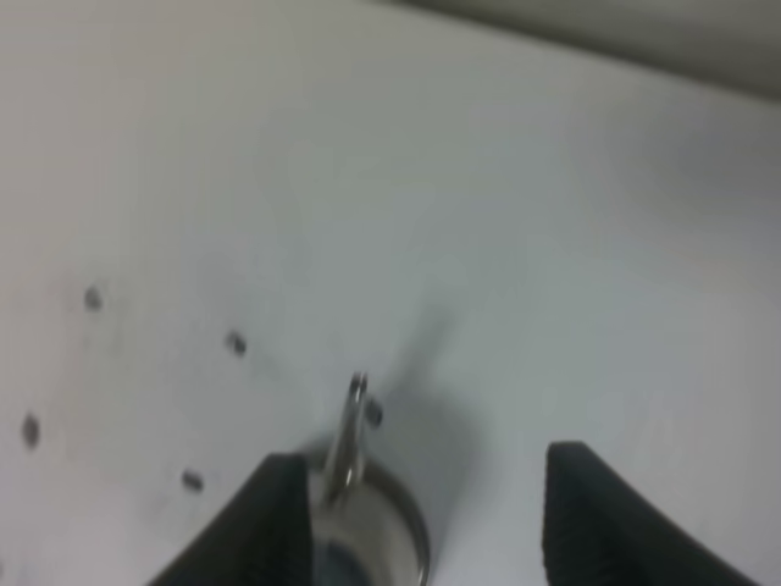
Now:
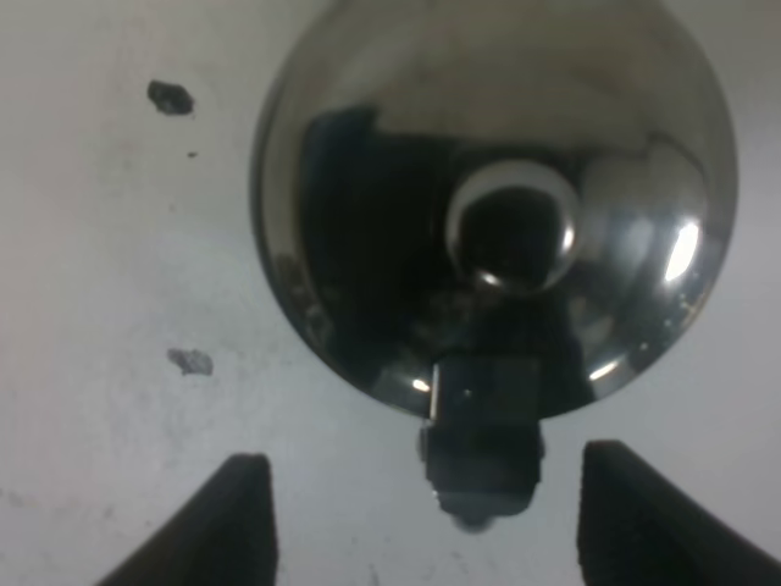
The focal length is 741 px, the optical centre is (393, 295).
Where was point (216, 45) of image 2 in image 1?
[223, 465]
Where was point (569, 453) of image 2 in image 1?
out of view
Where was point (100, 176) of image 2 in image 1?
[141, 518]
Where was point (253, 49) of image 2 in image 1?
[241, 471]
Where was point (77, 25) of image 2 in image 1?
[158, 439]
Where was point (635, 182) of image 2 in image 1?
out of view
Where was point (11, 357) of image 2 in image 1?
out of view
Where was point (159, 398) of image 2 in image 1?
out of view
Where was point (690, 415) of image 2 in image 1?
out of view
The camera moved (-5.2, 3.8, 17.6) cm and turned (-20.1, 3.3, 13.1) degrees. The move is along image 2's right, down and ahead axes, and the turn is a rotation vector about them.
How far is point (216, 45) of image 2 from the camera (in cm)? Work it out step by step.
Match in image 1: (223, 465)
Lens distortion: small
Without the rotation = (223, 465) rotated by (20.1, -3.3, -13.1) degrees = (196, 243)
Shift in y = 243 − 45 = 198 px
Pixels from centre = 243 − 295 = -52 px
Depth = (focal length × move down − pixels from centre × move ahead) / shift = (741 × 3.8 − (-52) × 17.6) / 198 = (2815.8 − (-915.2)) / 198 = 3731 / 198 = 18.8 cm
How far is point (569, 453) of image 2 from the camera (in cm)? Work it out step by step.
Match in image 1: out of view, so can't triangulate
Depth ≈ 22.2 cm
